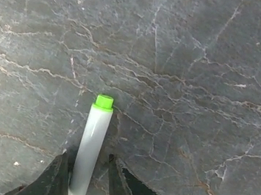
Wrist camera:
- From this vantage point, how far off is the green-tipped pen at pixel (90, 143)?
[1] 79.9 centimeters
[2] 25.2 centimeters
[3] 44.9 centimeters
[4] 14.2 centimeters
- 4
- I want to know how far the spot at pixel (97, 154) is from the camera.
[1] 14.6 centimeters
[2] 9.6 centimeters
[3] 22.0 centimeters
[4] 6.4 centimeters
- 1
- how far is it the green-tipped pen at pixel (90, 143) to the spot at pixel (97, 154)
Measure in cm.
- 0.8 centimeters.
- How far is the spot at pixel (239, 64) from the spot at pixel (218, 155)?
[1] 4.3 centimeters
[2] 2.9 centimeters
- 1
- How far is it from the spot at pixel (30, 180) over to the spot at pixel (260, 10)?
[1] 13.0 centimeters
[2] 6.6 centimeters
- 1
- How far is the spot at pixel (218, 155) from me, looking through this camera?
[1] 10.5 centimeters
[2] 15.6 centimeters
- 2
- The spot at pixel (260, 10) is how far from the camera?
[1] 3.3 centimeters
[2] 7.0 centimeters
[3] 14.7 centimeters
- 3
- Could you work out the distance between the spot at pixel (127, 4) and the spot at pixel (107, 47)?
[1] 4.4 centimeters
[2] 2.0 centimeters
[3] 0.9 centimeters
- 2
